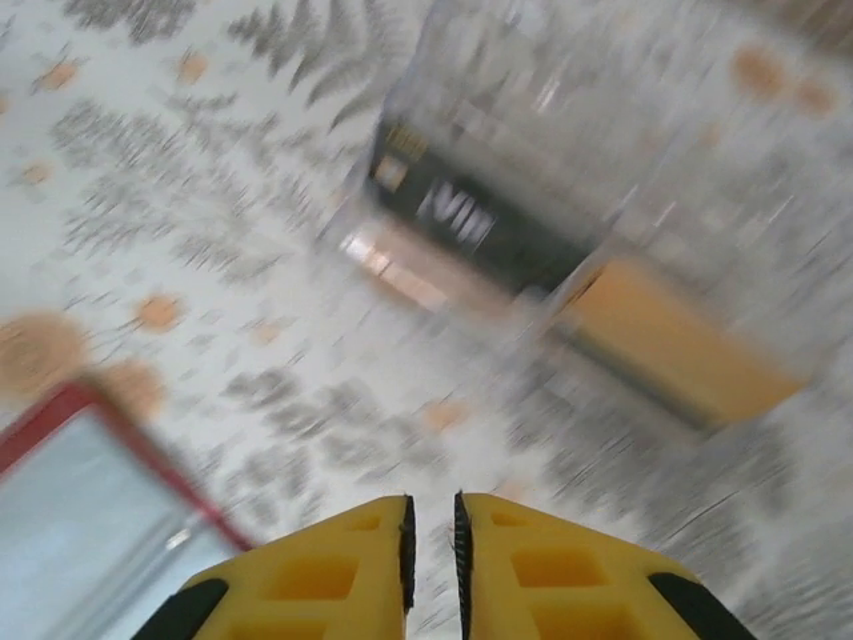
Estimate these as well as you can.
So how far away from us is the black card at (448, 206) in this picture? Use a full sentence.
The distance from the camera to the black card at (448, 206) is 211mm.
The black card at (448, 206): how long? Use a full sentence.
The length of the black card at (448, 206) is about 91mm.
